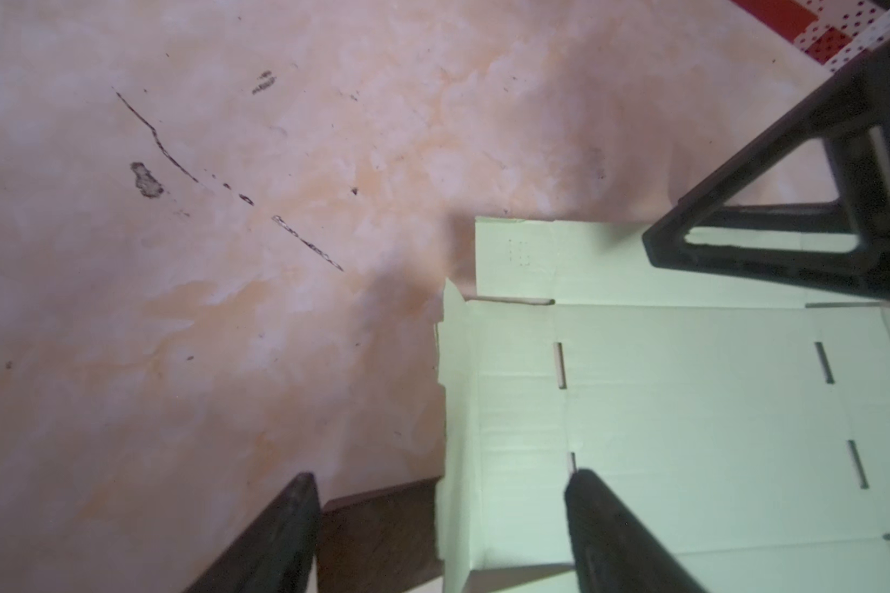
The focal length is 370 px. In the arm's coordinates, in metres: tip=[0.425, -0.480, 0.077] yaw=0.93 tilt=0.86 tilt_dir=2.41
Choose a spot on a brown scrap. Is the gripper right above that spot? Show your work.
Brown scrap: pixel (377, 538)
Where the gripper would land: (427, 481)
Error right in the image ≈ -0.017 m
Error up in the image ≈ -0.015 m
Image right, in the arm's axes = (cos(yaw), sin(yaw)) = (cos(0.93), sin(0.93)) = (0.598, 0.802)
Image up, in the arm's axes = (-sin(yaw), cos(yaw)) = (-0.802, 0.598)
Move = error right × image right + error up × image up = -0.017 × (0.598, 0.802) + (-0.015) × (-0.802, 0.598) = (0.002, -0.023) m
New position = tip + move = (0.425, -0.480) + (0.002, -0.023) = (0.427, -0.503) m
Distance to move = √(0.002² + (-0.023)²) = 0.023 m
Lined up (within 0.02 m)? 0.023 ≥ 0.02, so no
